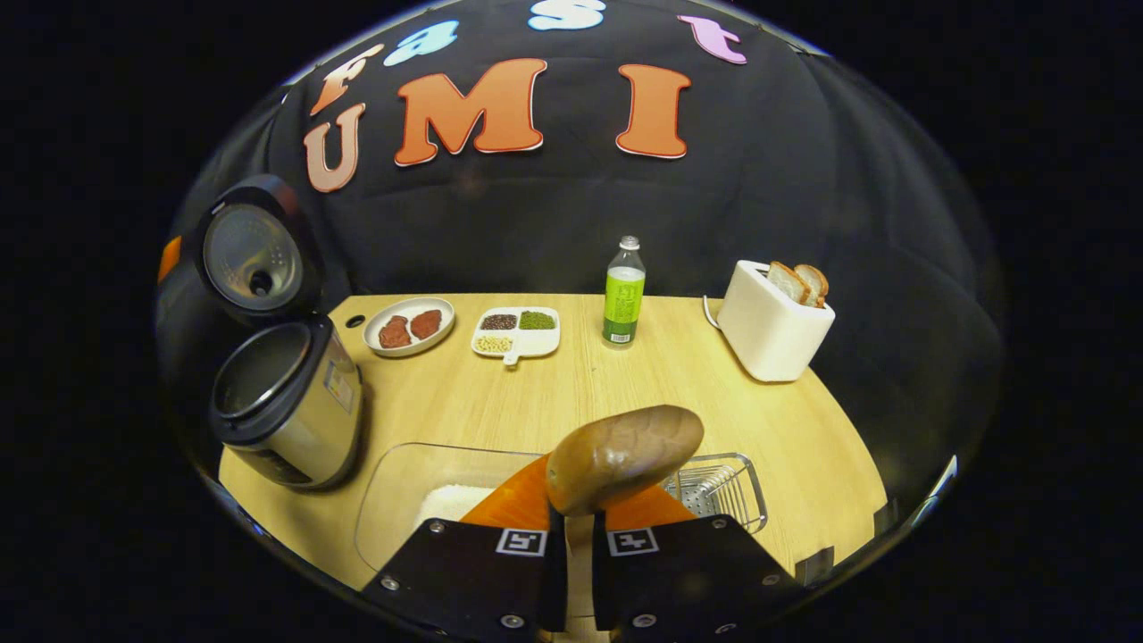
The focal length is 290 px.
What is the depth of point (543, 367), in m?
0.472
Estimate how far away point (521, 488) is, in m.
0.099
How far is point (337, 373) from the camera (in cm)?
28.2
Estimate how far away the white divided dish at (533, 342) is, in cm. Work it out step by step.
True span ≈ 16.7 cm
Edges: (472, 336), (559, 336)
Span in the image = 559 - 472 = 87 px
Distance = focal length × true span / span in the image = 290 × 16.7 / 87 = 55.7 cm
